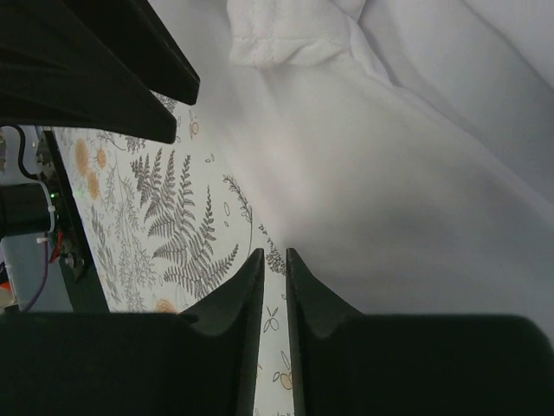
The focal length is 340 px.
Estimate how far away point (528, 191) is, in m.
0.105
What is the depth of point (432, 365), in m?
0.031
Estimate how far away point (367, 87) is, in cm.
13.6
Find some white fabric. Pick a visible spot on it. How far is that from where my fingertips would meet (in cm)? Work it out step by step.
Where the fingertips would meet: pixel (274, 255), depth ≈ 14.9 cm
White fabric: pixel (396, 207), depth ≈ 13.5 cm
Forward = object depth − fingertip depth = 13.5 − 14.9 = -1.4 cm
Right of the fingertips ≈ 4.9 cm
Down from the fingertips ≈ -2.1 cm
Straight-line distance = √(forward² + right² + down²) = √((-1.4)² + 4.9² + (-2.1)²) = 5.5 cm
